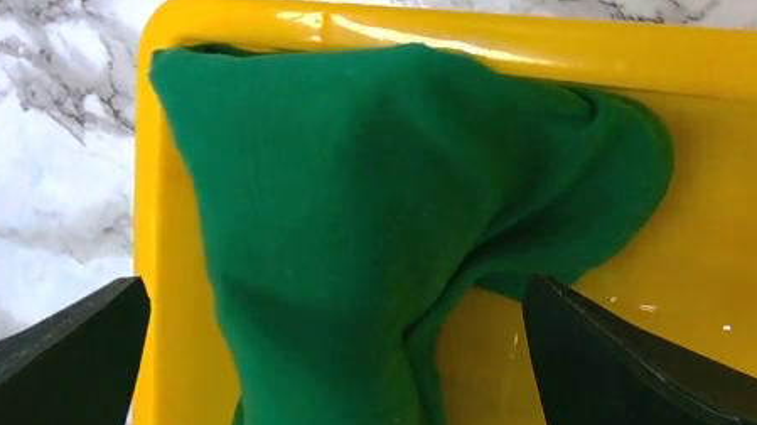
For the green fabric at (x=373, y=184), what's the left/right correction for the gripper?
0.3 inches to the right to line up with the green fabric.

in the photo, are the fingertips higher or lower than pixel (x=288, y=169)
The fingertips are lower in the photo.

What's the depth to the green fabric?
That's 5.3 inches.

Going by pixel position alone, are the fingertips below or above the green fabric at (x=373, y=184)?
The fingertips appear below the green fabric at (x=373, y=184) in the picture.

